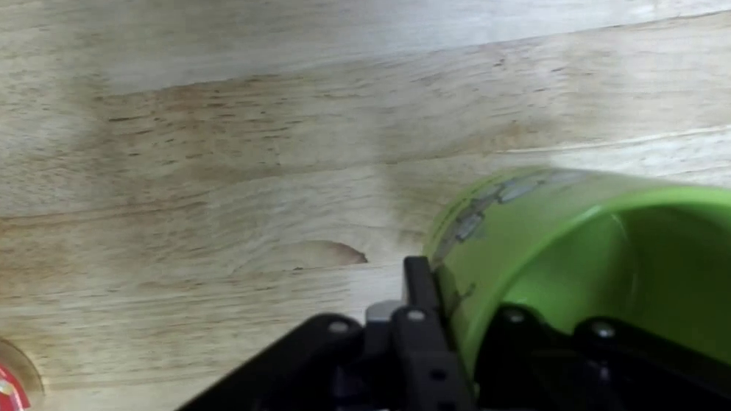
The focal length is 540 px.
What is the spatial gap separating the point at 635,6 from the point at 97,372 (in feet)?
1.120

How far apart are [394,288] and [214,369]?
11.4 cm

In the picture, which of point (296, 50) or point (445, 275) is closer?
point (445, 275)

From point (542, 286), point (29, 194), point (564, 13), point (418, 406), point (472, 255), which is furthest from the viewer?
point (29, 194)

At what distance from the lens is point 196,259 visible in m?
0.290

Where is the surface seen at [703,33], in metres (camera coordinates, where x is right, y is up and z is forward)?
(0.155, 0.079, 0.259)

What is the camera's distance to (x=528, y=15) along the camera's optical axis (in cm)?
26.2

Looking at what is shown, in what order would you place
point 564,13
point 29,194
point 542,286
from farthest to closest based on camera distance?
point 29,194, point 564,13, point 542,286

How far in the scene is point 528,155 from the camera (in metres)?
0.272

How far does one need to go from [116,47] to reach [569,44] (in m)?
0.223

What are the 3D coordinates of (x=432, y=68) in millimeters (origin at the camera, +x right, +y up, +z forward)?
(32, 67, 268)

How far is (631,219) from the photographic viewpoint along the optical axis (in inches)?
7.41

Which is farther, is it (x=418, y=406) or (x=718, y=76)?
(x=718, y=76)

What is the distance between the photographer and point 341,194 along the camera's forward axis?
280 mm

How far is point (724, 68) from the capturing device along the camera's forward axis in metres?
0.261

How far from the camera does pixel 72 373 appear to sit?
306 millimetres

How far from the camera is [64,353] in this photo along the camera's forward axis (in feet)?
0.998

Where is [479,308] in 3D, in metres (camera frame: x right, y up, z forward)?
(0.026, -0.023, 0.122)

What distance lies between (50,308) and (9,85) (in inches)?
4.91

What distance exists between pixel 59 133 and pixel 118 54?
5.4 centimetres

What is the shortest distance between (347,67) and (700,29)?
0.163m

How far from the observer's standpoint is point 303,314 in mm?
293

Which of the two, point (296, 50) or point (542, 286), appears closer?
point (542, 286)
